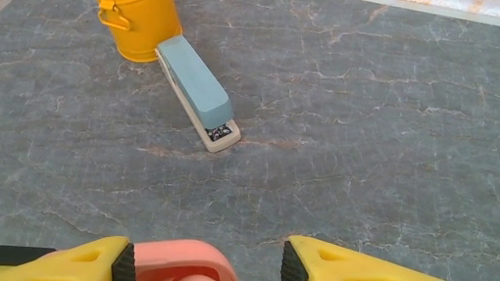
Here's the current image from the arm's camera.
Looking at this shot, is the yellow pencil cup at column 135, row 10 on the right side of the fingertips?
No
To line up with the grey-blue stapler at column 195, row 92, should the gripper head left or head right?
left
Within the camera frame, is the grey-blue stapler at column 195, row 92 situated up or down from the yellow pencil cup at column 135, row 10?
down
